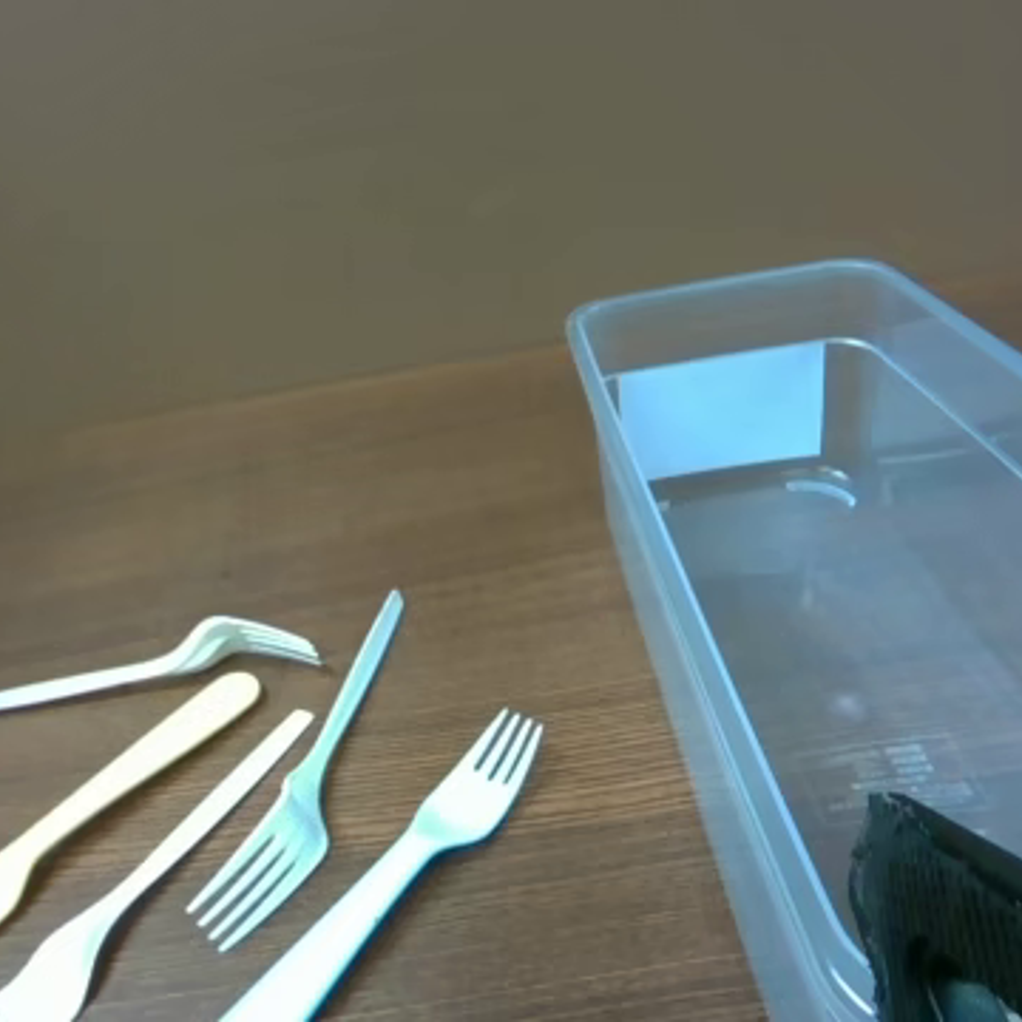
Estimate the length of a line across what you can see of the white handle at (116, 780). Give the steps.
True size ≈ 10.6 cm
Edge pixels: (16, 856), (254, 677)
Size in pixels = √((254 - 16)² + (856 - 677)²) = 298 px
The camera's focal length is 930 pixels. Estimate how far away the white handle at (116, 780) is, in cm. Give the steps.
Distance = focal length · true size / size in pixels = 930 · 10.6 / 298 = 33.1 cm
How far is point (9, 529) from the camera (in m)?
0.529
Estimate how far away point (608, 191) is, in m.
0.555
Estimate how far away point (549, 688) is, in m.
0.345
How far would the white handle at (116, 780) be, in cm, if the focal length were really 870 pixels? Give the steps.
Distance = focal length · true size / size in pixels = 870 · 10.6 / 298 = 30.9 cm
